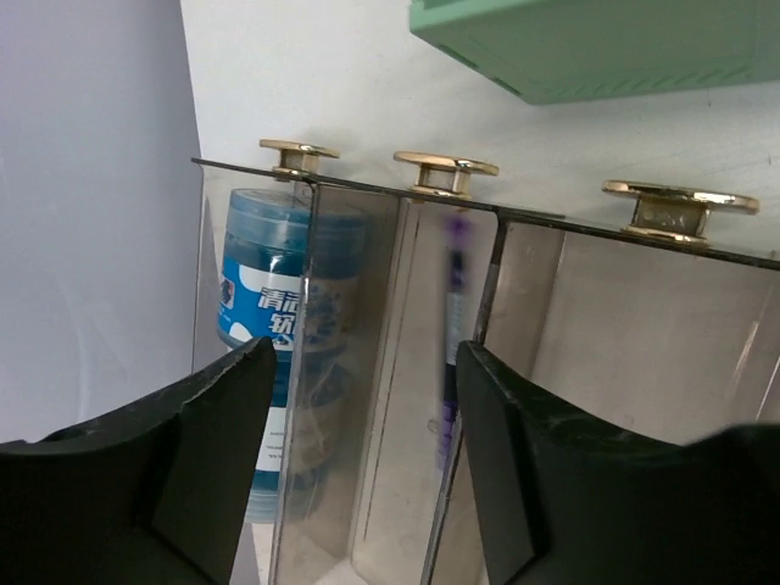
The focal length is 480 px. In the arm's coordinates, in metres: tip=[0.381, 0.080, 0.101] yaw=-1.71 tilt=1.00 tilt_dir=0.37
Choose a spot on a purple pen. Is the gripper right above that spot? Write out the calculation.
Purple pen: pixel (452, 297)
Spot straight below the gripper: (482, 326)
Gap right in the image ≈ -0.016 m
Gap up in the image ≈ 0.012 m
Image right, in the arm's axes = (cos(yaw), sin(yaw)) = (cos(-1.71), sin(-1.71)) = (-0.139, -0.990)
Image up, in the arm's axes = (-sin(yaw), cos(yaw)) = (0.990, -0.139)
Move = gap right × image right + gap up × image up = -0.016 × (-0.139, -0.990) + 0.012 × (0.990, -0.139) = (0.014, 0.014) m
New position = tip + move = (0.381, 0.080) + (0.014, 0.014) = (0.395, 0.094) m
Distance to move = √(0.014² + 0.014²) = 0.01980 m
Lined up (within 0.02 m)? 0.01980 < 0.02, so yes
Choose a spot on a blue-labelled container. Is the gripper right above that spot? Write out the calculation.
Blue-labelled container: pixel (273, 306)
Spot straight below the gripper: (482, 326)
Gap right in the image ≈ -0.072 m
Gap up in the image ≈ 0.008 m
Image right, in the arm's axes = (cos(yaw), sin(yaw)) = (cos(-1.71), sin(-1.71)) = (-0.139, -0.990)
Image up, in the arm's axes = (-sin(yaw), cos(yaw)) = (0.990, -0.139)
Move = gap right × image right + gap up × image up = -0.072 × (-0.139, -0.990) + 0.008 × (0.990, -0.139) = (0.018, 0.070) m
New position = tip + move = (0.381, 0.080) + (0.018, 0.070) = (0.399, 0.150) m
Distance to move = √(0.018² + 0.070²) = 0.072 m
Lined up (within 0.02 m)? 0.072 ≥ 0.02, so no
